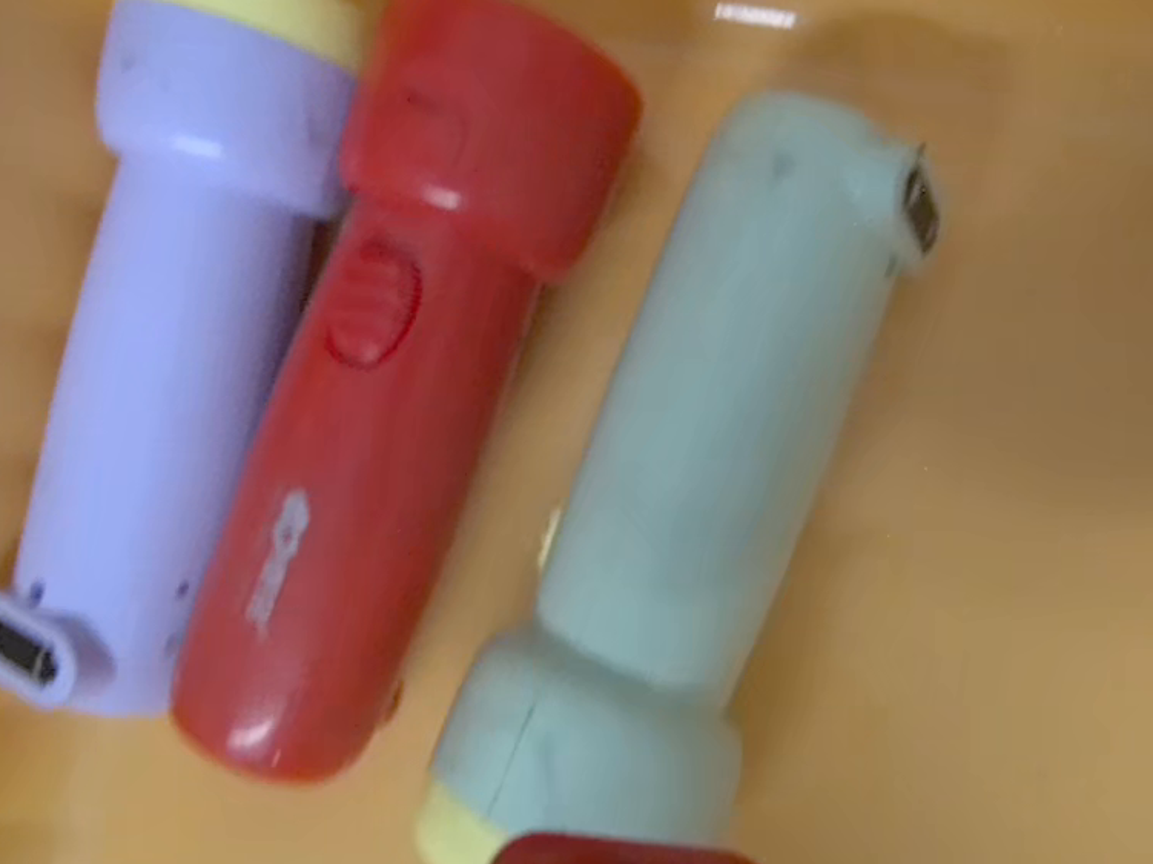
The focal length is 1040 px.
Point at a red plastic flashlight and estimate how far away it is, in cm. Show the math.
Pixel: (490, 106)
Opposite edges: (272, 778), (529, 10)
Apparent size = √((529 − 272)² + (778 − 10)²) = 810 px
Physical size ≈ 12.2 cm
Depth = focal length × physical size ÷ apparent size = 1040 × 12.2 ÷ 810 = 15.7 cm
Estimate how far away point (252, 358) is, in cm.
18.2
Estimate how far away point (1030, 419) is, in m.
0.183
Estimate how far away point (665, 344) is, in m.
0.160
